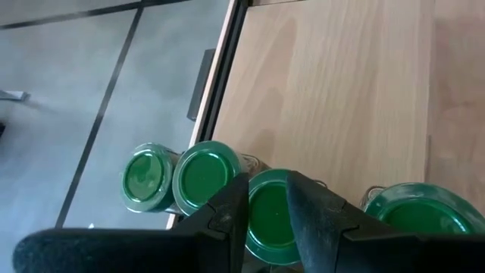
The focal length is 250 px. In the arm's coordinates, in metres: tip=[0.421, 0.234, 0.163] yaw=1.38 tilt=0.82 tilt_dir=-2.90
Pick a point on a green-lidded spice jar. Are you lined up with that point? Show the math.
Green-lidded spice jar: at (418, 207)
Going straight down, the gripper lands at: (274, 185)
Gap right in the picture ≈ 0.057 m
Gap up in the picture ≈ -0.012 m
Picture right, in the arm's axes = (cos(yaw), sin(yaw)) = (cos(1.38), sin(1.38)) = (0.190, 0.982)
Picture up, in the arm's axes = (-sin(yaw), cos(yaw)) = (-0.982, 0.190)
Move = gap right × picture right + gap up × picture up = 0.057 × (0.190, 0.982) + (-0.012) × (-0.982, 0.190) = (0.023, 0.054) m
New position = tip + move = (0.421, 0.234) + (0.023, 0.054) = (0.444, 0.288) m
Distance to move = √(0.023² + 0.054²) = 0.059 m
Lined up (within 0.02 m)? 0.059 ≥ 0.02, so no
